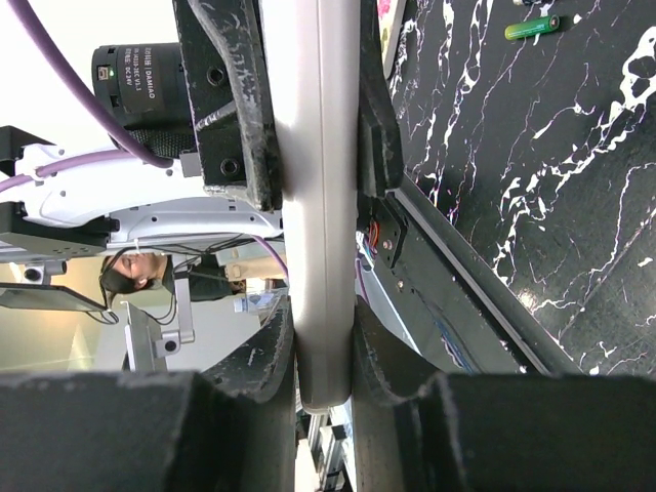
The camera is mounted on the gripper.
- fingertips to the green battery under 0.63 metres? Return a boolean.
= True
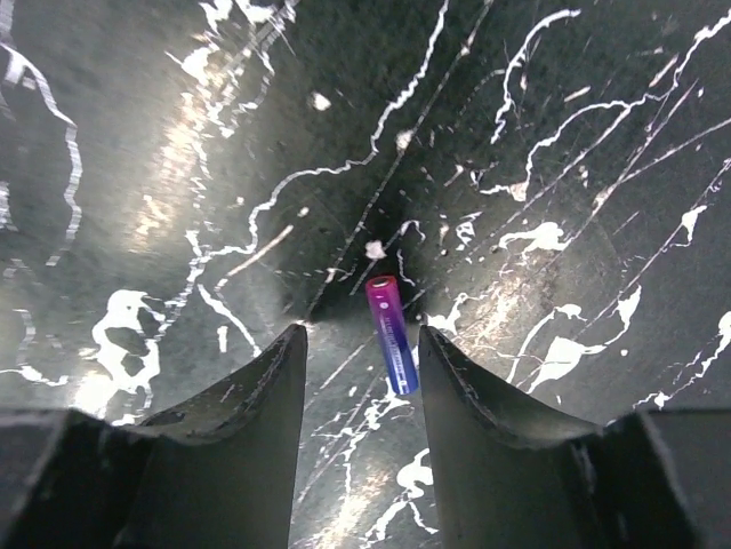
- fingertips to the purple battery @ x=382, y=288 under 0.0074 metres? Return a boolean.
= False
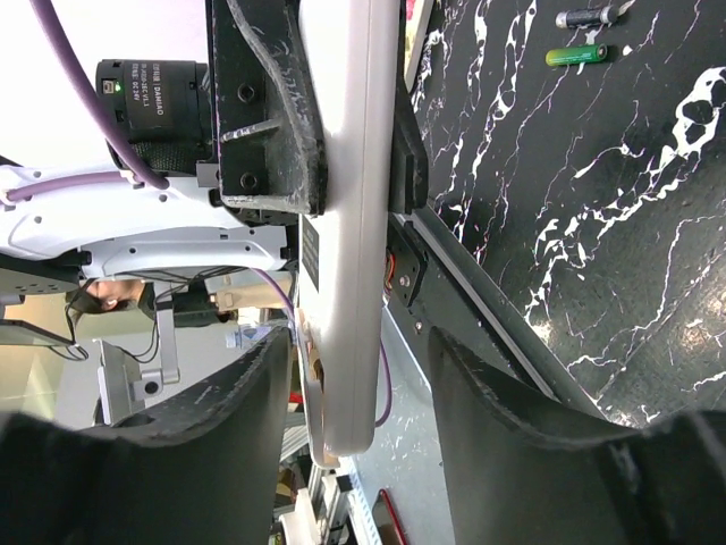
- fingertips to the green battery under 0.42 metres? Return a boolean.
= True
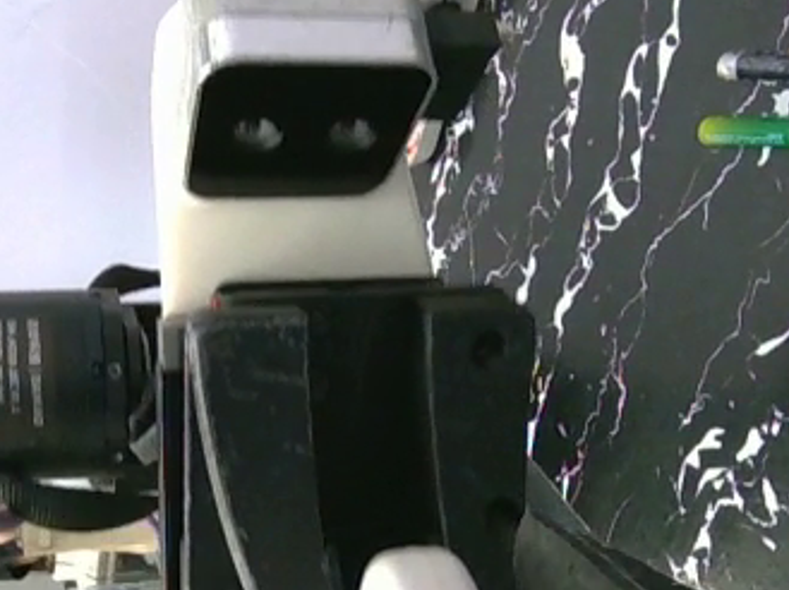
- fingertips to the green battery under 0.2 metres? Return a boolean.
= False
